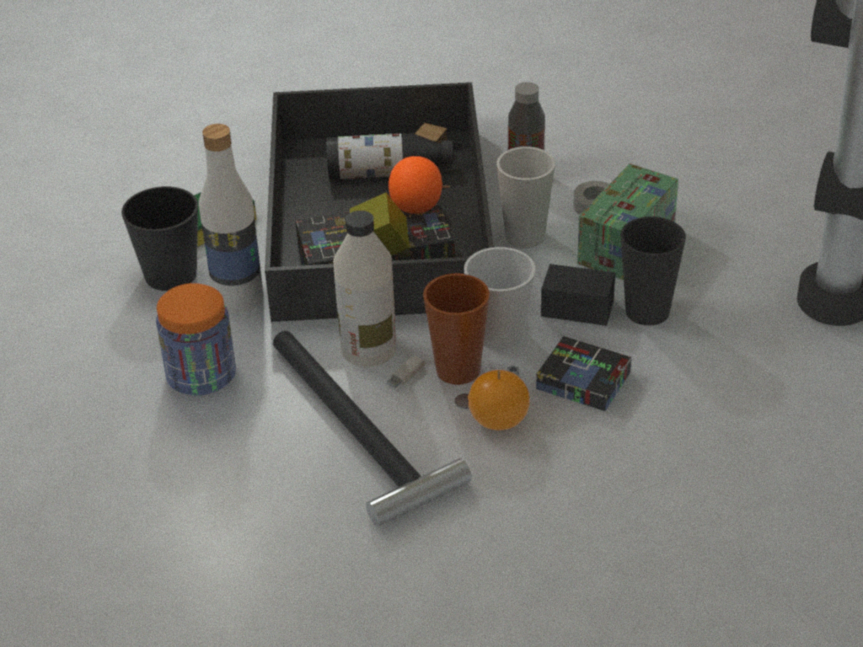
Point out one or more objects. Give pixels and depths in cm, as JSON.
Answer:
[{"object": "jar", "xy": [195, 339], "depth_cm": 172.5}]

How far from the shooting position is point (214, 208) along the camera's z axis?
1801mm

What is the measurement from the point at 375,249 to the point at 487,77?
62.1 cm

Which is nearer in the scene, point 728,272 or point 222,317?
point 222,317

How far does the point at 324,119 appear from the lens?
214.4 centimetres

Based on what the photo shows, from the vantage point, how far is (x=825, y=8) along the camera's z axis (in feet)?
5.342

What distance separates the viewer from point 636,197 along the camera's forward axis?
192.2 cm

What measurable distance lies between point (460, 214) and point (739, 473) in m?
0.536

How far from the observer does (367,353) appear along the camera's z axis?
1.798 meters

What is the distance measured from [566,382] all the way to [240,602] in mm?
430

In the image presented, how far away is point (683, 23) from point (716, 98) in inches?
8.17

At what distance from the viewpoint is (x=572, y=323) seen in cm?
185.8

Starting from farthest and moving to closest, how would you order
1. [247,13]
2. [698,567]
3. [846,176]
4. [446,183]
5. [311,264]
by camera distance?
1. [247,13]
2. [446,183]
3. [311,264]
4. [846,176]
5. [698,567]

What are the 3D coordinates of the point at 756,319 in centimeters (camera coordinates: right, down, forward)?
(37.0, -0.4, 185.5)

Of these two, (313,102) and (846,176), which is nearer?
(846,176)

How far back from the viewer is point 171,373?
1767mm

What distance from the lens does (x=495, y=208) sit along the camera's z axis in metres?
2.035

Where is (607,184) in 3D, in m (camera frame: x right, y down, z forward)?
(0.220, -0.173, 2.035)
